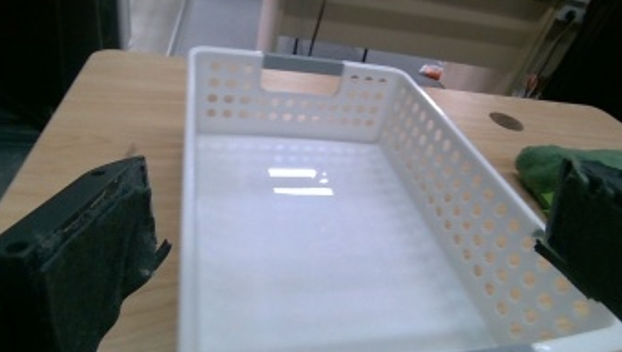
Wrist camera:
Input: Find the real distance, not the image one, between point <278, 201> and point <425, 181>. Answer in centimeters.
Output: Roughly 12.9 cm.
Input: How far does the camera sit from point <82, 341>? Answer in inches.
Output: Roughly 2.6 in.
